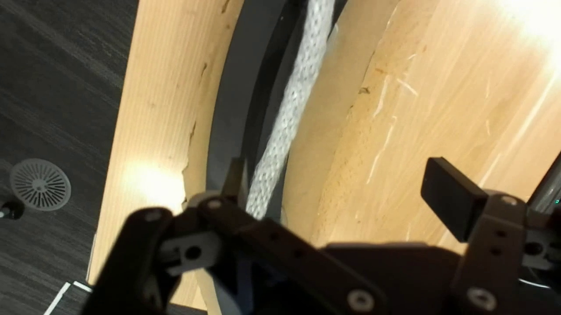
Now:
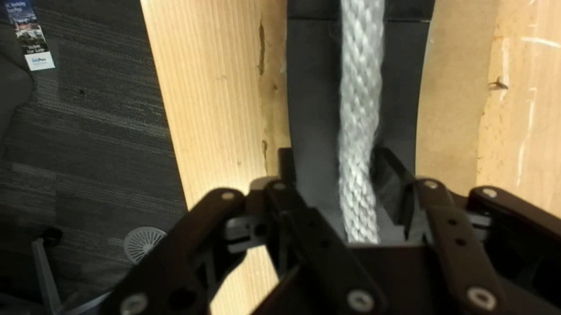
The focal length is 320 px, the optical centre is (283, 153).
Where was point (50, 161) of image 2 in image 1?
out of view
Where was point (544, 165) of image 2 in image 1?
[387, 174]
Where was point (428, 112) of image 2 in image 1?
[318, 89]
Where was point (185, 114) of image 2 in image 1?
[149, 29]
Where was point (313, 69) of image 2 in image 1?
[254, 21]
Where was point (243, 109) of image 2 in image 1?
[196, 45]
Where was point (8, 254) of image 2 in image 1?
out of view
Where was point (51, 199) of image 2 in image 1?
out of view
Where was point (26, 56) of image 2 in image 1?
out of view
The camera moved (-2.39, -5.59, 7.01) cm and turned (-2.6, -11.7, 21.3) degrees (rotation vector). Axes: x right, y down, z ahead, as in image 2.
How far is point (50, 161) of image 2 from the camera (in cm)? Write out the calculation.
In image 1: out of view, so can't triangulate
Depth ≈ 124.2 cm
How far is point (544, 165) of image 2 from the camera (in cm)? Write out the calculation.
In image 1: (387, 174)
Lens distortion: small
With the camera's turn undone = (387, 174) rotated by (2.6, 11.7, -21.3) degrees = (462, 105)
Shift in x = 462 - 544 = -82 px
Pixels from centre = 462 - 283 = 179 px
Depth = (focal length × move right - pixels from centre × move ahead) / shift = (320 × (-2.39) - 179 × 7.01) / (-82) = (-764.8 - 1254.79) / (-82) = -2019.59 / (-82) = 24.6 cm
